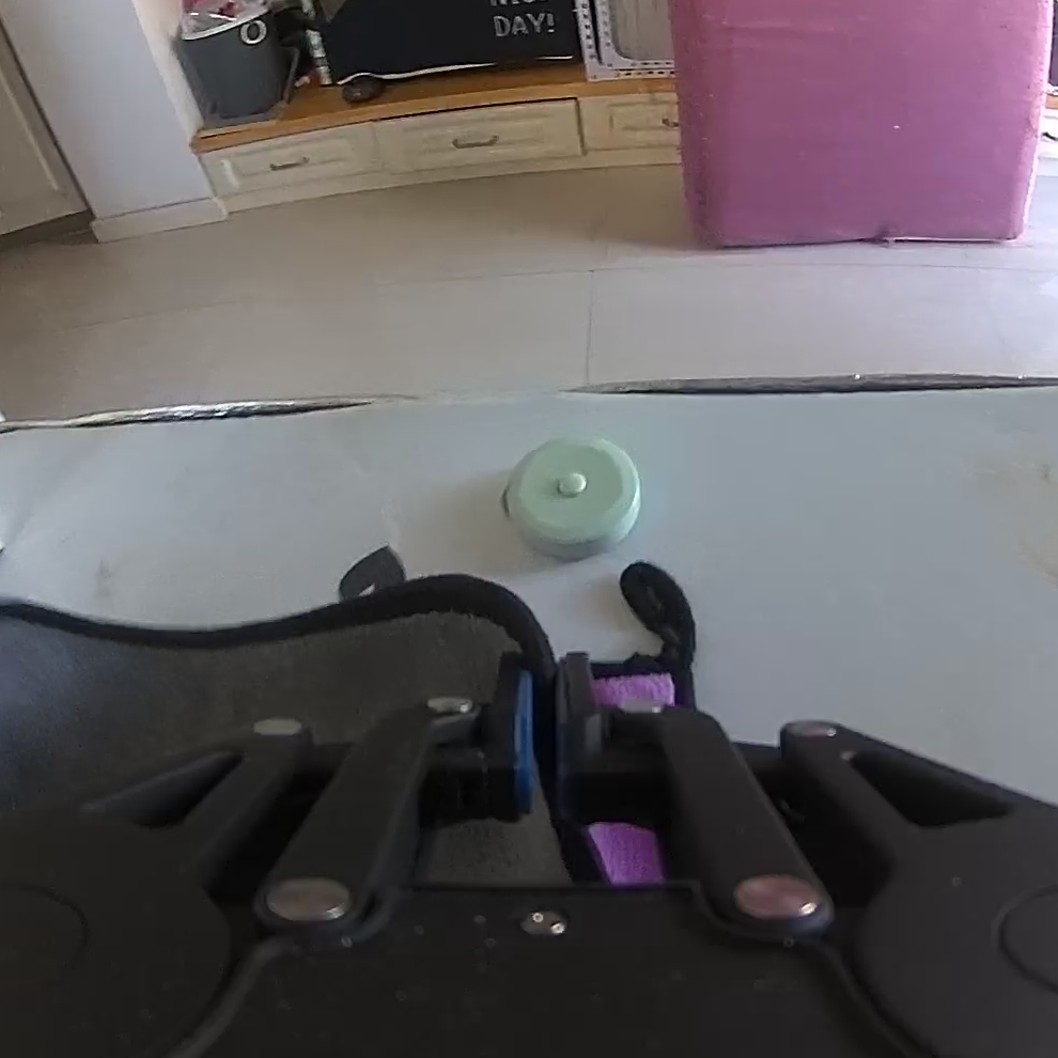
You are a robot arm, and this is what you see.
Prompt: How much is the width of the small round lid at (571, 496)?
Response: 5.0 cm

